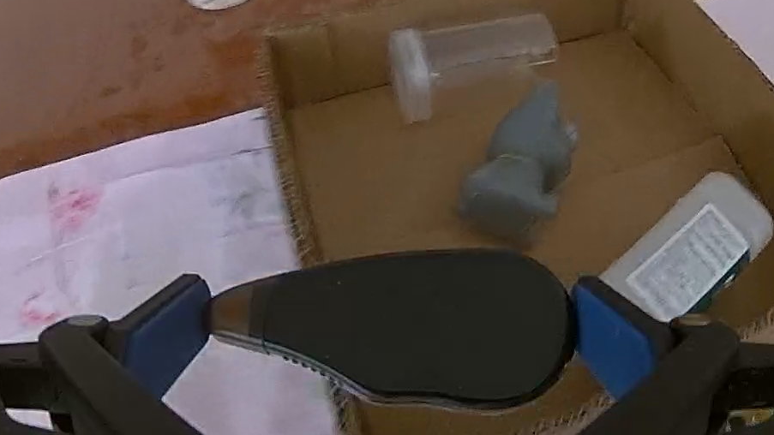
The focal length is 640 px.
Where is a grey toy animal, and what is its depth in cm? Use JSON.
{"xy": [510, 193], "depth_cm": 27.9}
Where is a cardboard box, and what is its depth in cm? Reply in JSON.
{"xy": [667, 104], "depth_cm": 37.0}
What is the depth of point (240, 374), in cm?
28.3
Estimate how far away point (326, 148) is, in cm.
36.2
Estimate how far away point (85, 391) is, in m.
0.07
